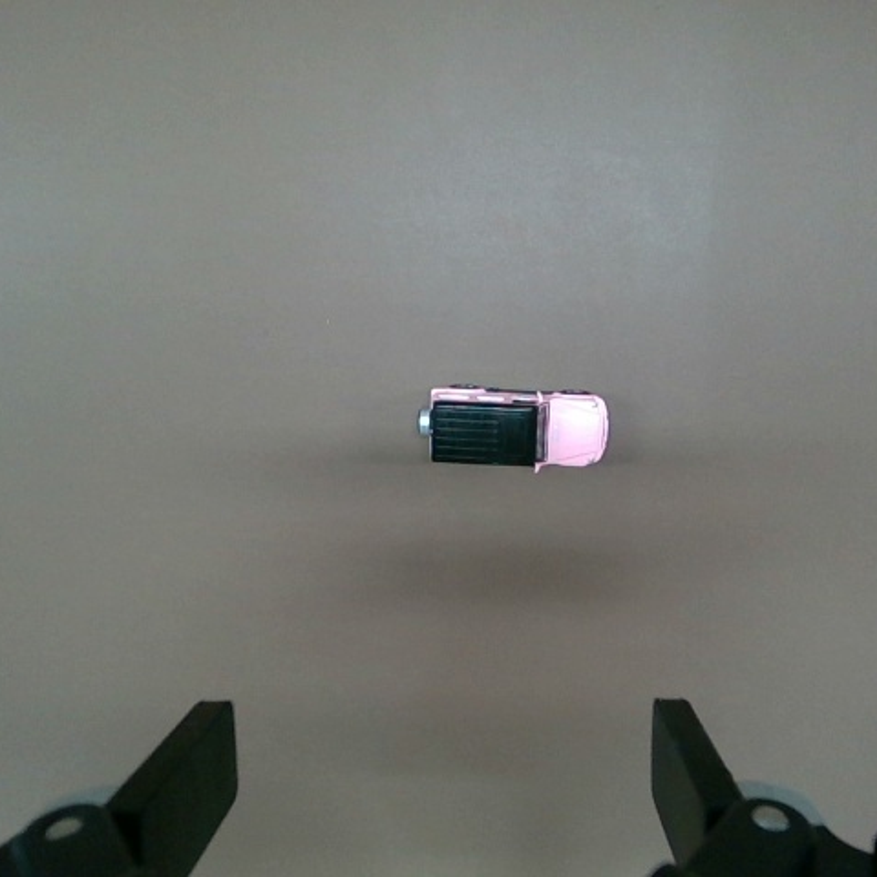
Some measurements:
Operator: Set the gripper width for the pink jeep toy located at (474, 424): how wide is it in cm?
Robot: 5.1
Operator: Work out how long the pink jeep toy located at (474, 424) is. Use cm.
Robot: 13.2
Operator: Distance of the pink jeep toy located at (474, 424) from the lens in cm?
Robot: 47.3
